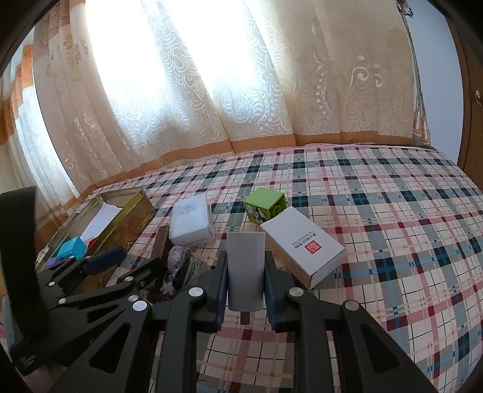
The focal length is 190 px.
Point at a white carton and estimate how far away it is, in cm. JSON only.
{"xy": [307, 250], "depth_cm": 14.5}
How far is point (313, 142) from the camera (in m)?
0.368
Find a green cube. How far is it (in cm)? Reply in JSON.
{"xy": [264, 203], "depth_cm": 19.9}
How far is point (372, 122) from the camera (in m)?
0.297
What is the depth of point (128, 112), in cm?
36.3
